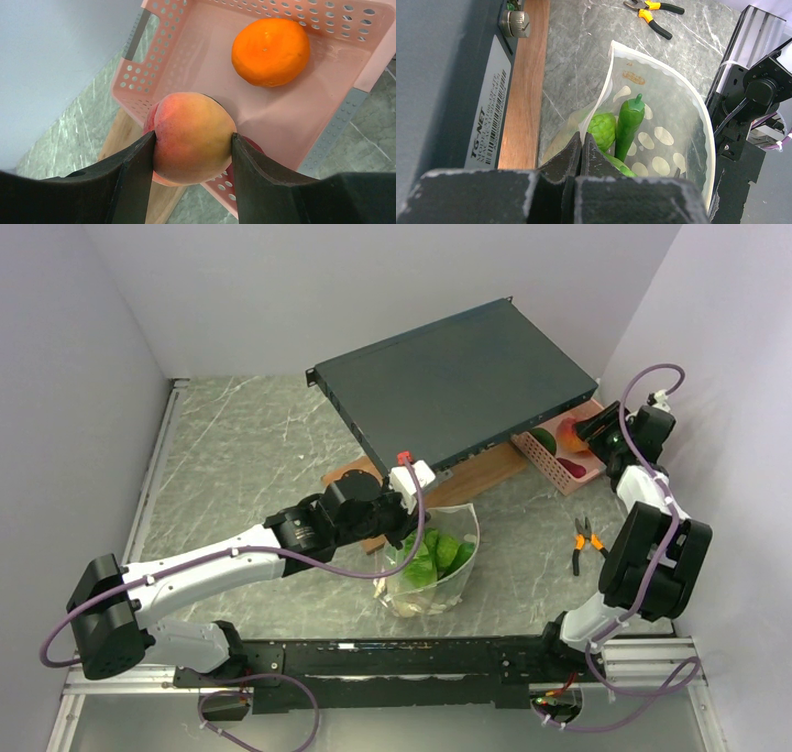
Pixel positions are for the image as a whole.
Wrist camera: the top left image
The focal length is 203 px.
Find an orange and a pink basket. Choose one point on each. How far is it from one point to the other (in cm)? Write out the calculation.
Orange: at (271, 51), depth: about 21.2 cm
Pink basket: at (187, 47), depth: about 34.9 cm
Offset across the image: about 10.9 cm
Depth offset = 34.9 - 21.2 = 13.7 cm
Total distance = sqrt(offset across the image^2 + depth offset^2) = sqrt(10.9^2 + 13.7^2) = 17.5 cm
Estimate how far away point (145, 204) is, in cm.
10.7
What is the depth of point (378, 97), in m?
0.20
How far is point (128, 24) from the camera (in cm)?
42.8
